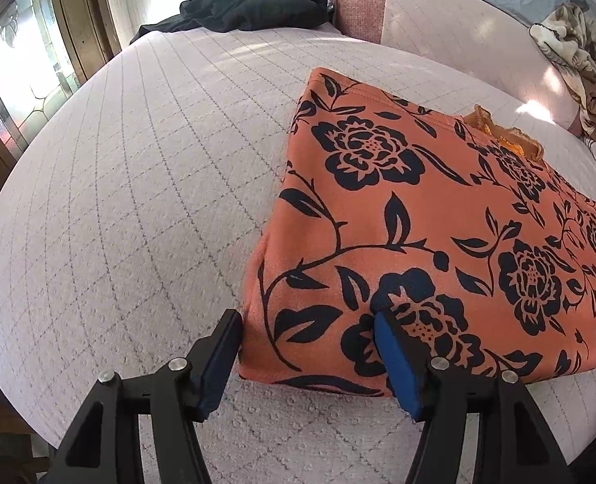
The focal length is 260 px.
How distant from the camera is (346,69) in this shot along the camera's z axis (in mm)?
290

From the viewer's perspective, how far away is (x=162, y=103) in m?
0.240

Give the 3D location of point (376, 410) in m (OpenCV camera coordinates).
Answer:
(0.040, 0.088, 0.109)

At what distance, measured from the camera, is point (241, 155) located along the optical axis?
19.1cm

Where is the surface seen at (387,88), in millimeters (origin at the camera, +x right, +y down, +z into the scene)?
(112, -198, 271)

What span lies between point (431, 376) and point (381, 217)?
93 millimetres

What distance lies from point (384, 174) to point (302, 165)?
0.052 metres

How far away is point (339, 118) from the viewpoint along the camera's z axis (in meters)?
0.181

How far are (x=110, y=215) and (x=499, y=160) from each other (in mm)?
348

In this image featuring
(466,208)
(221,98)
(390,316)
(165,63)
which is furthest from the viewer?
(165,63)

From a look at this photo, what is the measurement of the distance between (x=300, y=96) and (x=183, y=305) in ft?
0.754

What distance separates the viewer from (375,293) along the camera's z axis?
0.119m

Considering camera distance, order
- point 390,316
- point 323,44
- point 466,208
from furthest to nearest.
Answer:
point 323,44 > point 466,208 > point 390,316

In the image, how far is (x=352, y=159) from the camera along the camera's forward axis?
0.159 meters

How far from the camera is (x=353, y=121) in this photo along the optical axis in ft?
0.591

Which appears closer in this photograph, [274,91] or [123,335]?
[123,335]

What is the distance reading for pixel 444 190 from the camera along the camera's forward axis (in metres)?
0.151

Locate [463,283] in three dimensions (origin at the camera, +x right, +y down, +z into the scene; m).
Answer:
(0.093, 0.023, 0.122)

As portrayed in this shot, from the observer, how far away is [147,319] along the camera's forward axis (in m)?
0.125

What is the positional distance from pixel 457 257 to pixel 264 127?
0.606 ft

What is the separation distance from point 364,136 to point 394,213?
2.68 inches

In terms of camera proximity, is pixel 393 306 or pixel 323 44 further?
pixel 323 44

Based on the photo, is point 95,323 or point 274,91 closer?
point 95,323
